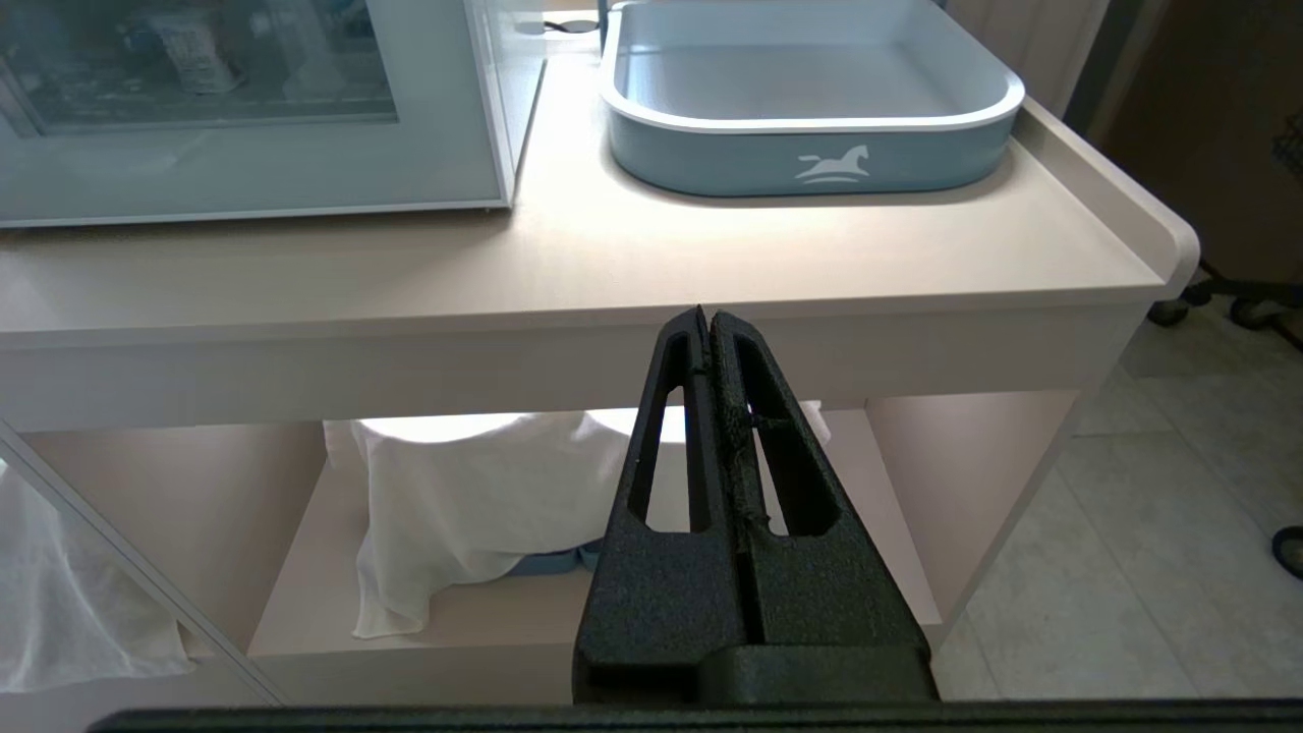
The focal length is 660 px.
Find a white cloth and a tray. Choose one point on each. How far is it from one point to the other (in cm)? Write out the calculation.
White cloth: pixel (88, 629), depth ≈ 74.2 cm
Tray: pixel (776, 95), depth ≈ 65.8 cm
Offset across the image ≈ 94.8 cm
Depth offset = 74.2 − 65.8 = 8.4 cm
Distance = √(offset across the image² + depth offset²) = √(94.8² + 8.4²) = 95.2 cm
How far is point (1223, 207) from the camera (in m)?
1.795
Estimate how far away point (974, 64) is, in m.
0.594
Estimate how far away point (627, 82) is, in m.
0.657
